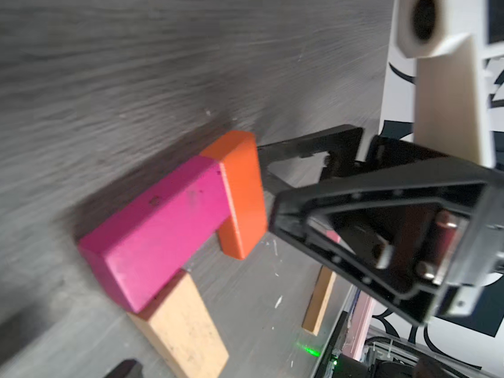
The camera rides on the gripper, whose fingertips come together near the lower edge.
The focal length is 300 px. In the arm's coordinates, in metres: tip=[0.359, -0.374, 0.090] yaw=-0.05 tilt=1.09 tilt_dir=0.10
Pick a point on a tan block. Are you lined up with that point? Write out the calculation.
Tan block: at (186, 335)
Going straight down, the gripper lands at: (159, 325)
Offset right in the image ≈ 0.015 m
Offset up in the image ≈ -0.016 m
Image right, in the arm's axes = (cos(yaw), sin(yaw)) = (cos(-0.05), sin(-0.05)) = (0.999, -0.050)
Image up, in the arm's axes = (-sin(yaw), cos(yaw)) = (0.050, 0.999)
Move = offset right × image right + offset up × image up = 0.015 × (0.999, -0.050) + (-0.016) × (0.050, 0.999) = (0.014, -0.017) m
Goal = tip + move = (0.359, -0.374) + (0.014, -0.017) = (0.373, -0.391) m
Distance to move = √(0.014² + (-0.017)²) = 0.022 m
Lined up (within 0.02 m)? 0.022 ≥ 0.02, so no
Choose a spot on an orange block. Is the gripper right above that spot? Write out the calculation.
Orange block: at (242, 192)
Going straight down, the gripper lands at: (159, 325)
Offset right in the image ≈ 0.055 m
Offset up in the image ≈ 0.037 m
Image right, in the arm's axes = (cos(yaw), sin(yaw)) = (cos(-0.05), sin(-0.05)) = (0.999, -0.050)
Image up, in the arm's axes = (-sin(yaw), cos(yaw)) = (0.050, 0.999)
Move = offset right × image right + offset up × image up = 0.055 × (0.999, -0.050) + 0.037 × (0.050, 0.999) = (0.057, 0.034) m
Goal = tip + move = (0.359, -0.374) + (0.057, 0.034) = (0.416, -0.340) m
Distance to move = √(0.057² + 0.034²) = 0.066 m
Lined up (within 0.02 m)? 0.066 ≥ 0.02, so no
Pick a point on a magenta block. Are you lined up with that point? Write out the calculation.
Magenta block: at (158, 228)
Going straight down, the gripper lands at: (159, 325)
Offset right in the image ≈ 0.003 m
Offset up in the image ≈ 0.037 m
Image right, in the arm's axes = (cos(yaw), sin(yaw)) = (cos(-0.05), sin(-0.05)) = (0.999, -0.050)
Image up, in the arm's axes = (-sin(yaw), cos(yaw)) = (0.050, 0.999)
Move = offset right × image right + offset up × image up = 0.003 × (0.999, -0.050) + 0.037 × (0.050, 0.999) = (0.005, 0.037) m
Goal = tip + move = (0.359, -0.374) + (0.005, 0.037) = (0.364, -0.337) m
Distance to move = √(0.005² + 0.037²) = 0.037 m
Lined up (within 0.02 m)? 0.037 ≥ 0.02, so no
